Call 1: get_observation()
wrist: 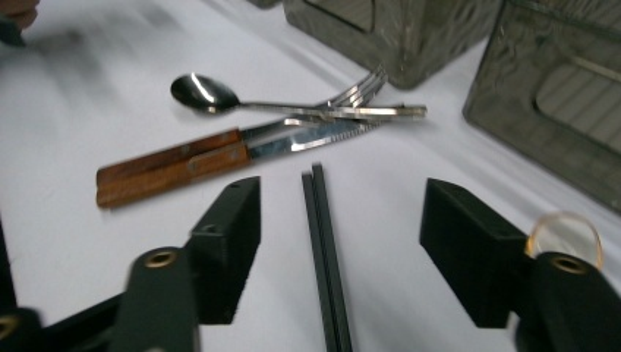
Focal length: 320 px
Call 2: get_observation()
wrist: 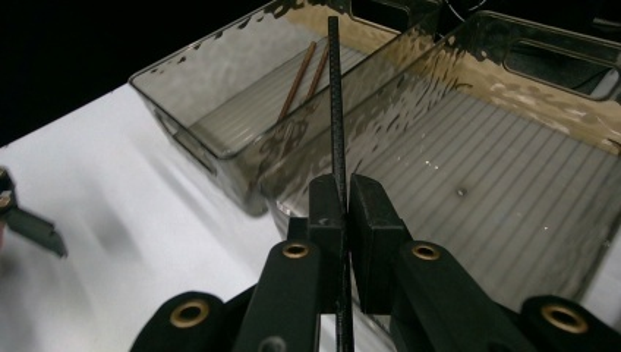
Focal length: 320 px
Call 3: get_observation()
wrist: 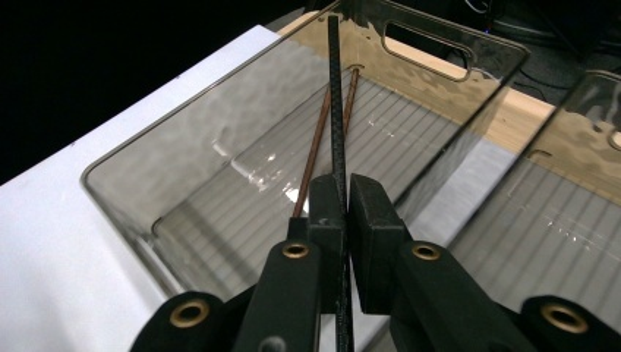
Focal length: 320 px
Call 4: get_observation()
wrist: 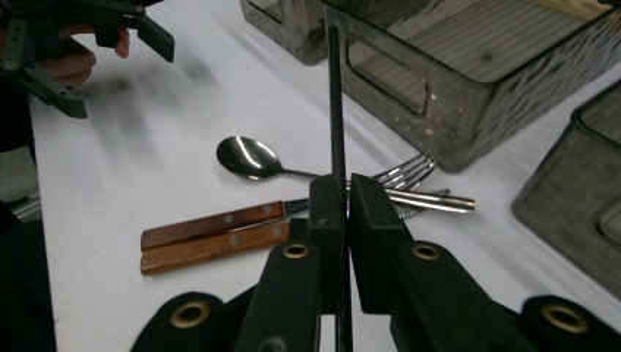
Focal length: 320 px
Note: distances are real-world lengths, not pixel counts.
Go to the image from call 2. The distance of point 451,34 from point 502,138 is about ten centimetres.
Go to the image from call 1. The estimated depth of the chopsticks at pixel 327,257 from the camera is sixteen centimetres.
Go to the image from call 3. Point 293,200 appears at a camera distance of twenty-five centimetres.
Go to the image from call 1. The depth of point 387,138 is twenty centimetres.
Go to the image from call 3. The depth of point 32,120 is thirty-six centimetres.
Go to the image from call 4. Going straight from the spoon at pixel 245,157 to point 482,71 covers twenty-two centimetres.
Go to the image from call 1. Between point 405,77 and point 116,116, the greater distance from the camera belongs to point 116,116.
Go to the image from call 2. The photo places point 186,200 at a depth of twenty-eight centimetres.
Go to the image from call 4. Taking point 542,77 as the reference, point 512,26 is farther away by thirteen centimetres.
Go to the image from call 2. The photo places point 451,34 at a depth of twenty-six centimetres.
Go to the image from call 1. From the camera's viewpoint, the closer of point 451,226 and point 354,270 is point 451,226.
